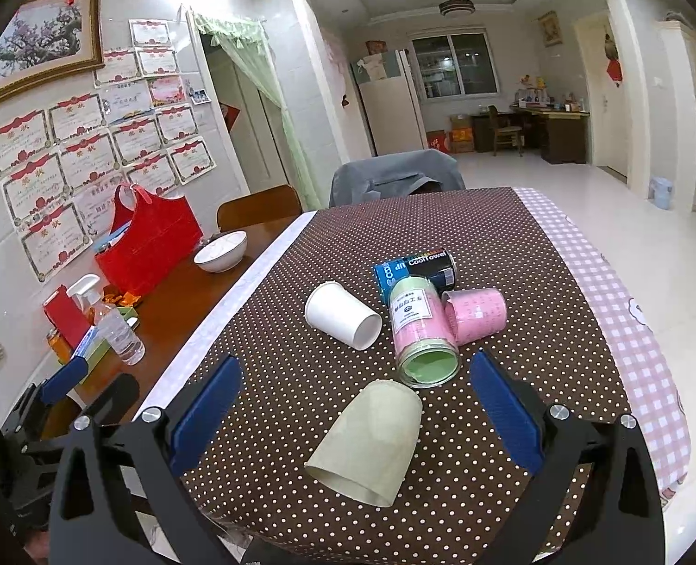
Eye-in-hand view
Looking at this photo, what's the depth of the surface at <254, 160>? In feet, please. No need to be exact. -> 8 ft
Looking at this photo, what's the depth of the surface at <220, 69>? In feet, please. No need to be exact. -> 6 ft
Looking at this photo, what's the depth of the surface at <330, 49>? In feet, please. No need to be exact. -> 7 ft
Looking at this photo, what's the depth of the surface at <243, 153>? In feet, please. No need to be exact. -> 7 ft
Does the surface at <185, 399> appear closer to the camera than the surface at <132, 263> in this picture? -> Yep
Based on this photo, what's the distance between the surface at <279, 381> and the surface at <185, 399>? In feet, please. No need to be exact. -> 1 ft
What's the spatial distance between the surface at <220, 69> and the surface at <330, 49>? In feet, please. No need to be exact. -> 4 ft
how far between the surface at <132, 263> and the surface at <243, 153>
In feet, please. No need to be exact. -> 6 ft
